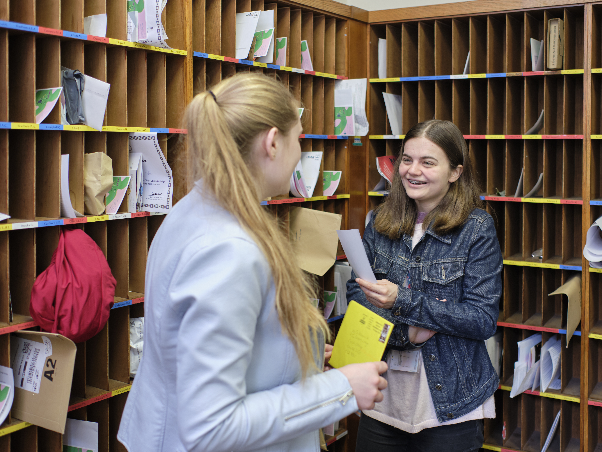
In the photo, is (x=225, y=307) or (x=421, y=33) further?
(x=421, y=33)

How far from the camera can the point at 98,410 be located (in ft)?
6.60

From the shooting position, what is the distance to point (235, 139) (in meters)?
1.10

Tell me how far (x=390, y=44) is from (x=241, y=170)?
2.21 meters

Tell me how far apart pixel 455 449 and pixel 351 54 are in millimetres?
1922

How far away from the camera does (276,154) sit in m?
1.14

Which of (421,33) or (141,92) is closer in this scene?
(141,92)

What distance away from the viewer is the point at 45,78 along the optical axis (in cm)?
179

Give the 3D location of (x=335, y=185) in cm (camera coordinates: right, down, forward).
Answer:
(17, -20, 289)

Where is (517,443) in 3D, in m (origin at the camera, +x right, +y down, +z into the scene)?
(1.07, 1.07, 2.88)

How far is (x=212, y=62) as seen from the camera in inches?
90.4

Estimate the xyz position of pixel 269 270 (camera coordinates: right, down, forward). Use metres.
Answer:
(-0.06, 0.08, 1.02)

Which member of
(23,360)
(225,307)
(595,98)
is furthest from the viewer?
(595,98)

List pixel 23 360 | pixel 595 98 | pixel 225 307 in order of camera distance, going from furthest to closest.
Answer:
pixel 595 98
pixel 23 360
pixel 225 307

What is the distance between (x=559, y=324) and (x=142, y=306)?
1.93 meters

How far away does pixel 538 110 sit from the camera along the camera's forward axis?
2963 millimetres

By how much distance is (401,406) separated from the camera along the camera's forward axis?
196 centimetres

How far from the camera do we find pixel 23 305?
1814 mm

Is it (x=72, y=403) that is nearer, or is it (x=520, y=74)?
(x=72, y=403)

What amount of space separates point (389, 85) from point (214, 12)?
118 cm

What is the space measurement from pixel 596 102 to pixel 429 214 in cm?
123

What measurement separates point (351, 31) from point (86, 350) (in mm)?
1941

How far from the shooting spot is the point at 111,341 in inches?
81.5
